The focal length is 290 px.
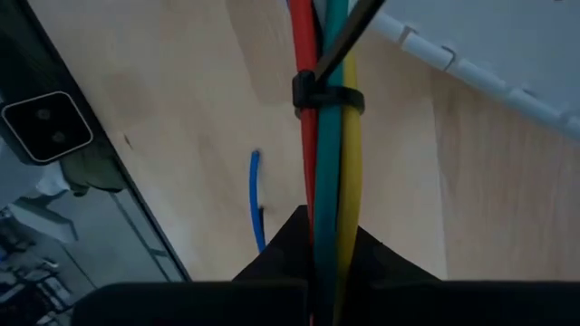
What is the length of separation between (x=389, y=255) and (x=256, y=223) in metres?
0.155

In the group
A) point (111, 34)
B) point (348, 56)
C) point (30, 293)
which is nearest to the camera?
point (348, 56)

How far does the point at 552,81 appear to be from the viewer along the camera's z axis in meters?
0.101

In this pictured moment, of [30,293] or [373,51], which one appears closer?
[373,51]

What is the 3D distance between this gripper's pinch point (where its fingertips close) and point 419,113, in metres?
0.062

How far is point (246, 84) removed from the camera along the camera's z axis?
6.36 inches

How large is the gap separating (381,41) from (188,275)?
32.6cm

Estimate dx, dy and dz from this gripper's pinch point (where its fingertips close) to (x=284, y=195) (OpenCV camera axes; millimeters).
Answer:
(-16, 3, 84)

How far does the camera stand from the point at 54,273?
255.6 cm

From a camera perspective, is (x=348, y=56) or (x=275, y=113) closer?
(x=348, y=56)

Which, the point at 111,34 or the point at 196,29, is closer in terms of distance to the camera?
the point at 196,29

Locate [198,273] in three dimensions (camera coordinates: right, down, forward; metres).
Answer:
(-0.103, 0.123, 0.325)

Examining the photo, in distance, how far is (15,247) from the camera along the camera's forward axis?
8.000 ft

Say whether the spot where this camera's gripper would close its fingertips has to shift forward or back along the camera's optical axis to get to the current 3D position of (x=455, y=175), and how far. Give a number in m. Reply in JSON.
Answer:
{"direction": "forward", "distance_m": 0.025}

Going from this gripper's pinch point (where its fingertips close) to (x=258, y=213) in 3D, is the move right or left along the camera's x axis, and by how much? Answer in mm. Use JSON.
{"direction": "left", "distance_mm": 35}

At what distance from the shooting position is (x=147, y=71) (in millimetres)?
192

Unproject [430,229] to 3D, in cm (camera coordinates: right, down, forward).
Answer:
(7.3, 3.5, 15.6)

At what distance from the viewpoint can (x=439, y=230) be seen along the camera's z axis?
0.503ft

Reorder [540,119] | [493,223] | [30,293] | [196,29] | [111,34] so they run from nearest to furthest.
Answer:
[540,119], [493,223], [196,29], [111,34], [30,293]

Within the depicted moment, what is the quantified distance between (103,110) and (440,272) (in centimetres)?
27.2

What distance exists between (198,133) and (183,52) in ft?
0.178

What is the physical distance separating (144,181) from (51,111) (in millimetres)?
88

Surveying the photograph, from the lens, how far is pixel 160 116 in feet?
0.688

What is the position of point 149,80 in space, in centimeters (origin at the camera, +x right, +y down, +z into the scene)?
(-9.5, -5.5, 19.5)

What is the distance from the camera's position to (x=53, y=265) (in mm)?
2555

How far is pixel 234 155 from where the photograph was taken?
0.196 meters

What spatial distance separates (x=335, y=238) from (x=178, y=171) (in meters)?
0.199
